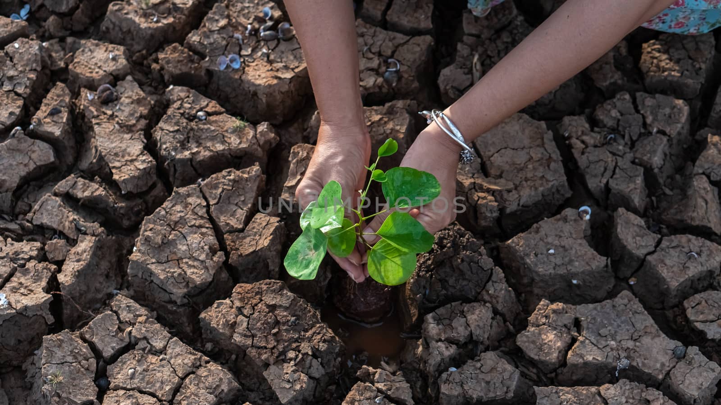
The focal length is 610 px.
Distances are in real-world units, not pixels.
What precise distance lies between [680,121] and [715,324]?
75cm

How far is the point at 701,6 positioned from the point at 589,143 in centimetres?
57

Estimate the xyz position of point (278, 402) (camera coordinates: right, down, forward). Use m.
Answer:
(-0.25, 0.61, 1.87)

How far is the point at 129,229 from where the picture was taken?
217cm

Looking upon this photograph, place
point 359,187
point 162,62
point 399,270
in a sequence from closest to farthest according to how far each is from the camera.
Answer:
point 399,270 < point 359,187 < point 162,62

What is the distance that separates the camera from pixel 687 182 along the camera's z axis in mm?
2176

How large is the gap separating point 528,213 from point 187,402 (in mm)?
1290

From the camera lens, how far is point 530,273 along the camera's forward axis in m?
2.04

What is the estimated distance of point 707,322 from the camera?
6.35 ft

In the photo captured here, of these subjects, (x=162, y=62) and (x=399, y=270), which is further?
(x=162, y=62)

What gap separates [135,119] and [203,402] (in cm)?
109

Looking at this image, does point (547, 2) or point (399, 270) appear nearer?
point (399, 270)

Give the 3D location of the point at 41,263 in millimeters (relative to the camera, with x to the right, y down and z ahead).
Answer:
(-1044, 201, 2002)

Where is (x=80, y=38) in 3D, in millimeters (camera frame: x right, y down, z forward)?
(-1163, -683, 2543)

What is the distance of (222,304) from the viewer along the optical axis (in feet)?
6.40

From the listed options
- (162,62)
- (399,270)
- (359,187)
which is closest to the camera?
(399,270)

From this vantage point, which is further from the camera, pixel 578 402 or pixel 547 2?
pixel 547 2

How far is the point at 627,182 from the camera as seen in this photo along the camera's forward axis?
2.15m

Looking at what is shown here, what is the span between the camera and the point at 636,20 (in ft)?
5.95

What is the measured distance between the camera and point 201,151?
222 centimetres

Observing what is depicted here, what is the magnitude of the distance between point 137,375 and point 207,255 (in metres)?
0.42

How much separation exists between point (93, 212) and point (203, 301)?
1.75 ft

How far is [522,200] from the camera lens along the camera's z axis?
2.14 m
